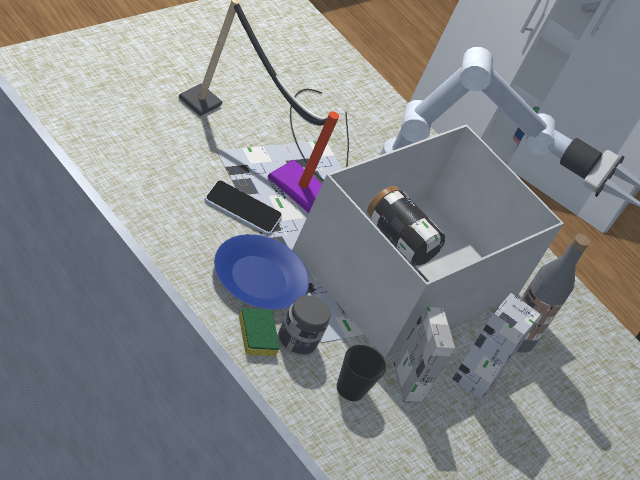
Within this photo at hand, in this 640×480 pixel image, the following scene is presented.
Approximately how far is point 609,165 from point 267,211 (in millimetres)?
790

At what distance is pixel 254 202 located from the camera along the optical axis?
115.95 inches

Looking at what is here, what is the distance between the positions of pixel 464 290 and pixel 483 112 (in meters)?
1.62

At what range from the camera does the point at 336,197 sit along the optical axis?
274.7 cm

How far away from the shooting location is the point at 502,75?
13.844 ft

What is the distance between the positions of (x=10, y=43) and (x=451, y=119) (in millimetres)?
1354

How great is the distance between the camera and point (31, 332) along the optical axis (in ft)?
9.19

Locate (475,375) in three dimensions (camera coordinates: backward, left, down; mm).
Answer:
(-2763, -298, 260)

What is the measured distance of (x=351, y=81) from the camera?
3.34 meters

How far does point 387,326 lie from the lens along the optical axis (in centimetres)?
274.7

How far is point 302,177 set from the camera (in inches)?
118.01

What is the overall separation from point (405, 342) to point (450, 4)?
8.672 feet

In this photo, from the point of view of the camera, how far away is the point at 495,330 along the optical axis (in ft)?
8.79

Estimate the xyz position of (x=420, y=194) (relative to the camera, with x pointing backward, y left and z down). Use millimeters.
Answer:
(-3098, -216, -98)

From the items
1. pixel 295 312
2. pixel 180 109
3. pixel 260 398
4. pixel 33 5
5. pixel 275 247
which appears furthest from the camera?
pixel 33 5

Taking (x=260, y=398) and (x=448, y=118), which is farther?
(x=448, y=118)

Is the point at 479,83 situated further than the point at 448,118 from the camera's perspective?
No
